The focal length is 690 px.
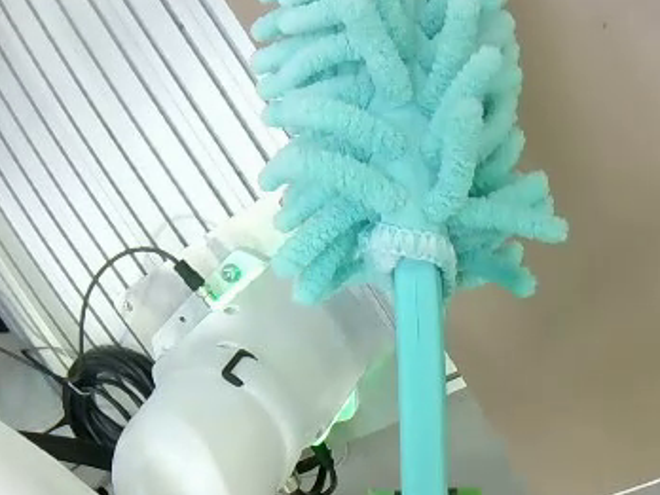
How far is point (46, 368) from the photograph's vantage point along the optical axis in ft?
2.453

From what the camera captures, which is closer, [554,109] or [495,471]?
[554,109]

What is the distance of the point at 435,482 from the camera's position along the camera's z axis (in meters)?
0.123

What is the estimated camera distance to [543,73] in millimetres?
354

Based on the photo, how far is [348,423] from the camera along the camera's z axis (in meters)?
0.623

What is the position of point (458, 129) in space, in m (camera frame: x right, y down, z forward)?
(0.024, -0.023, 0.130)

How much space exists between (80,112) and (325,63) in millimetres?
534

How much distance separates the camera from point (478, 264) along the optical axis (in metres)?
0.146

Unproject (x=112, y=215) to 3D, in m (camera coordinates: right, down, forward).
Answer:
(-0.211, -0.034, 0.645)

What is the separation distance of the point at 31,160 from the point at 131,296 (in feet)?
0.582

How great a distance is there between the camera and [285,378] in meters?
0.481

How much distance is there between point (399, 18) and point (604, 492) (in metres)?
0.407

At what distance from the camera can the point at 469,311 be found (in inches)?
16.42

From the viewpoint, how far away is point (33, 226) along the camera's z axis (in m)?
0.684

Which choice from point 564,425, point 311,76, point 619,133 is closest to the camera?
point 311,76

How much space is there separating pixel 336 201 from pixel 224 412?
12.47 inches

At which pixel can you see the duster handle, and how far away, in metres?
(420, 399), 0.128 metres

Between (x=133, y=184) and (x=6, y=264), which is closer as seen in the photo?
(x=133, y=184)
